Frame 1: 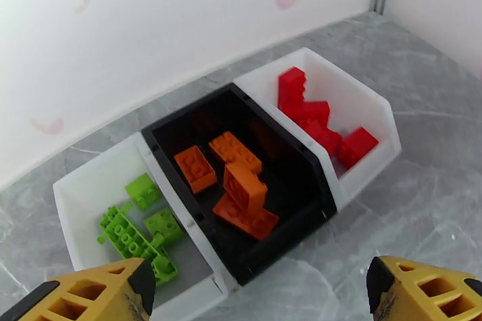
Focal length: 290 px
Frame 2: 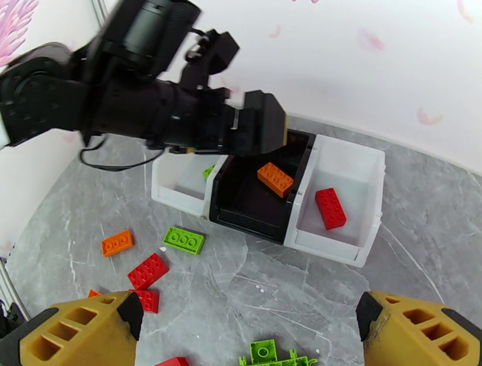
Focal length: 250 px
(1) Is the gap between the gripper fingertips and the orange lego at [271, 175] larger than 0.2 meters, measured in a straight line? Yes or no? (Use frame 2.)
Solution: yes
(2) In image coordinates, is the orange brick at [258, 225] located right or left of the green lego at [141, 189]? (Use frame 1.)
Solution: right
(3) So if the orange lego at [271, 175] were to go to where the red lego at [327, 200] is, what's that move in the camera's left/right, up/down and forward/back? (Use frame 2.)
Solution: right 0.085 meters; down 0.039 meters; back 0.044 meters
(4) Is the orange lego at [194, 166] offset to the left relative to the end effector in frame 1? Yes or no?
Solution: yes
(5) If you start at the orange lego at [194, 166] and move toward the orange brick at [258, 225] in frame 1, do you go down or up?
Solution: down
